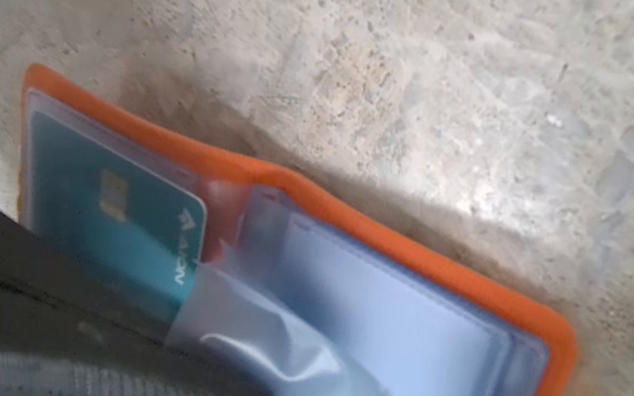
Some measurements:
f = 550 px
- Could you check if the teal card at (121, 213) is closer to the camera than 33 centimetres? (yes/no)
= yes
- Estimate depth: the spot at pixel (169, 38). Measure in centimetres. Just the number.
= 14.6
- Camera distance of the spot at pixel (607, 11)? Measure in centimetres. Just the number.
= 8.5
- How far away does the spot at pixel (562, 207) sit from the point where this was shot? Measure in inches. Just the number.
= 3.8
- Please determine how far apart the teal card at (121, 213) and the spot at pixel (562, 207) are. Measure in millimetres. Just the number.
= 100
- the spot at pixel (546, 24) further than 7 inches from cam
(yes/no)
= no
